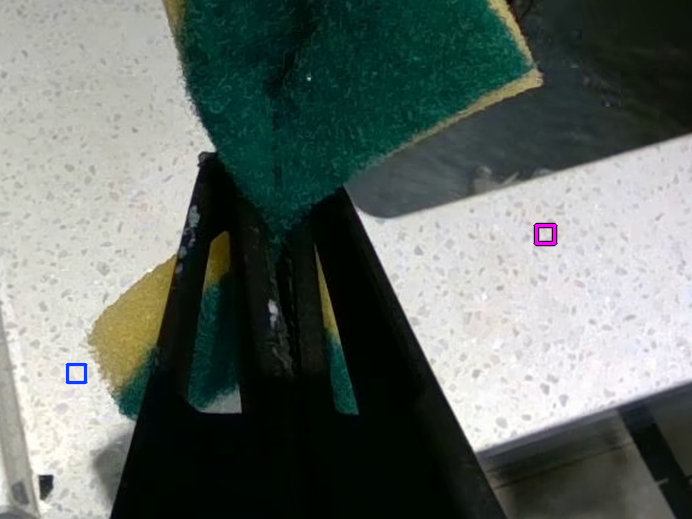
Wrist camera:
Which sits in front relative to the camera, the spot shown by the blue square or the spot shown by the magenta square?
the spot shown by the blue square
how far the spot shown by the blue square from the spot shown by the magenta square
20.3 centimeters
